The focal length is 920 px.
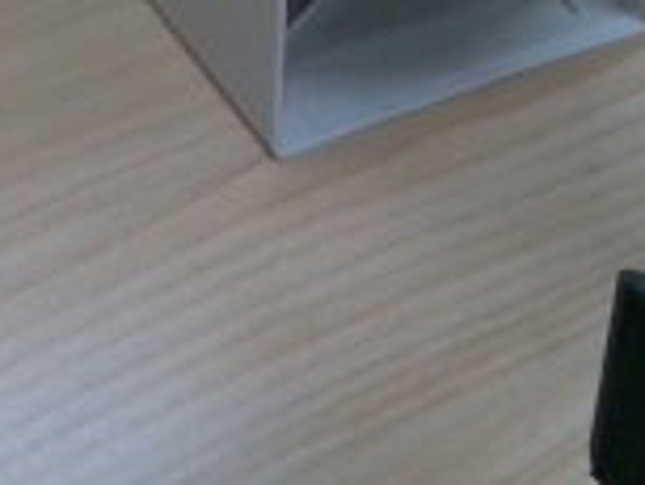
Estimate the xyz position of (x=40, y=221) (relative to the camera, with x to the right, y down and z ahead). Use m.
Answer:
(-0.068, -0.005, 0.213)

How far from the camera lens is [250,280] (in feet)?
0.703

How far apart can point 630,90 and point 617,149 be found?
0.088 ft

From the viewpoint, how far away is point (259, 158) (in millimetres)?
240

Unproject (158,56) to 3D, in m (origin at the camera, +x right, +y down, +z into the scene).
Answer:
(-0.047, -0.053, 0.257)

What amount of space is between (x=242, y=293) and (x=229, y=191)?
0.031 meters

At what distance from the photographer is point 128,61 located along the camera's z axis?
25.4 centimetres

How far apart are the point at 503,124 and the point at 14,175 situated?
13.4 centimetres

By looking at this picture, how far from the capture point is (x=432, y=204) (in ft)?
0.789

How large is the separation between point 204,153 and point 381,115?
5.1 centimetres

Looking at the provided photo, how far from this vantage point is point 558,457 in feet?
0.660

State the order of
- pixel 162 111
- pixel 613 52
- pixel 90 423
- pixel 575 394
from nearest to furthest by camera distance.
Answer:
pixel 90 423
pixel 575 394
pixel 162 111
pixel 613 52

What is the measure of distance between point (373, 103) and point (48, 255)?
0.101 meters

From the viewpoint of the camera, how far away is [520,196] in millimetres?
249

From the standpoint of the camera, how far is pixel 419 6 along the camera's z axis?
28.9cm

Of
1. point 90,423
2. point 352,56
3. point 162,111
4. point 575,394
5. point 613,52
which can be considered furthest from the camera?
point 613,52

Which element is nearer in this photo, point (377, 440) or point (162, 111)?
point (377, 440)

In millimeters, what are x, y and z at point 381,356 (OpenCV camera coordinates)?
(12, 25, 208)

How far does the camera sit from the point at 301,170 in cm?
24.0

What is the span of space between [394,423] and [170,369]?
49mm

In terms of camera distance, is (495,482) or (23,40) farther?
(23,40)

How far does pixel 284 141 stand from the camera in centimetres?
24.2

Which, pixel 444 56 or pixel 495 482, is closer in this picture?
pixel 495 482
